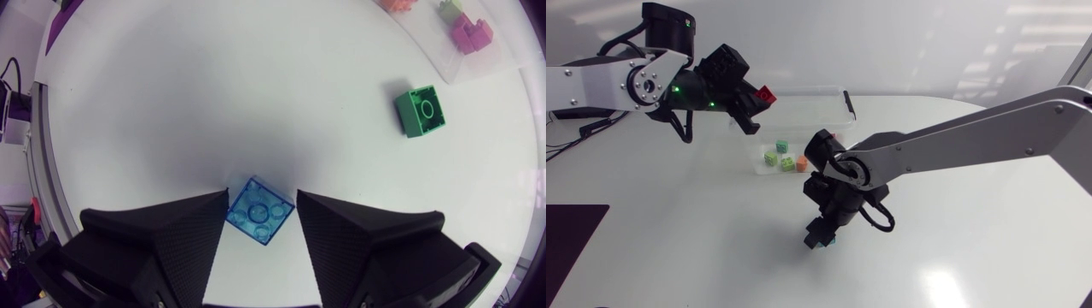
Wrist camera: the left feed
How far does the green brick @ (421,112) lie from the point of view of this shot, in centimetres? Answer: about 10.3 centimetres
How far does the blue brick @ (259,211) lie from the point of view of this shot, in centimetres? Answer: about 11.3 centimetres
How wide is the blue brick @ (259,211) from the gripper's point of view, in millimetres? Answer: about 32 millimetres
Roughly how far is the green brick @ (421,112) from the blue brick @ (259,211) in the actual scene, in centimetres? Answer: about 13.0 centimetres
